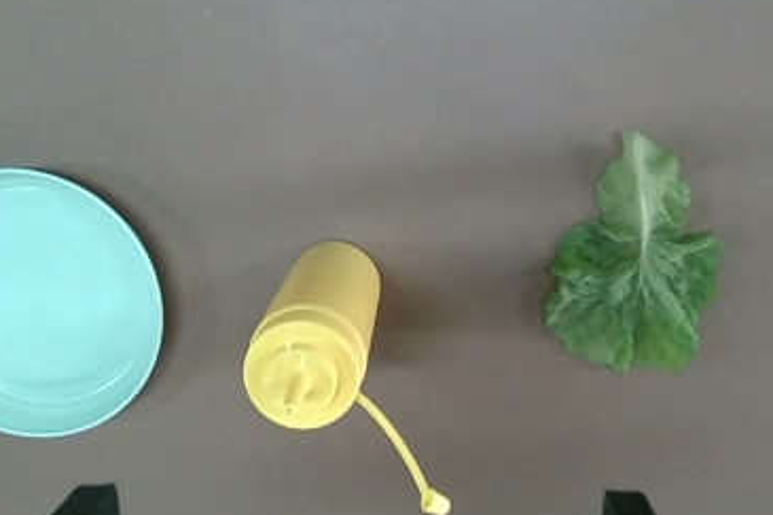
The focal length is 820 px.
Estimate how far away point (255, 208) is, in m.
0.578
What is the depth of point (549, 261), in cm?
57.9
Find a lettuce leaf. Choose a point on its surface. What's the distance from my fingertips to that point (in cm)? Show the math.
Where the fingertips would meet: at (370, 509), depth ≈ 16.4 cm
Lettuce leaf: at (634, 276), depth ≈ 56.1 cm
Ahead = object depth - fingertip depth = 56.1 - 16.4 = 39.7 cm
Right of the fingertips ≈ 15.4 cm
Down from the fingertips ≈ -1.5 cm
Straight-line distance = √(ahead² + right² + down²) = √(39.7² + 15.4² + (-1.5)²) = 42.6 cm
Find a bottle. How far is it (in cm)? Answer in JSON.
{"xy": [308, 350], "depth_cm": 41.7}
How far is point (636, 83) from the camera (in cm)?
54.9
